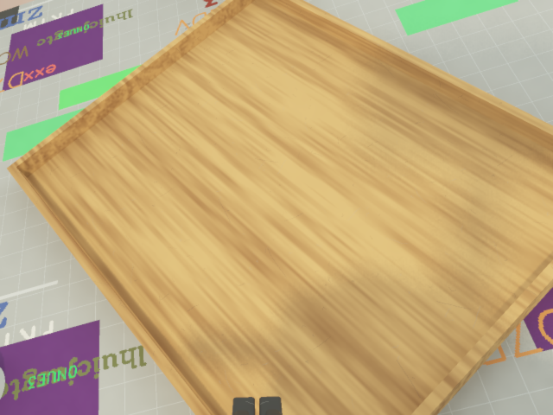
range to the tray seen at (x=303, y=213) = 294 mm.
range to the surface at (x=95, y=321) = 292 mm.
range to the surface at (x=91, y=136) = 366 mm.
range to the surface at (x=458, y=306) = 248 mm.
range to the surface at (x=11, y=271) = 324 mm.
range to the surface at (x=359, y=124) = 318 mm.
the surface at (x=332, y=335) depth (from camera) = 254 mm.
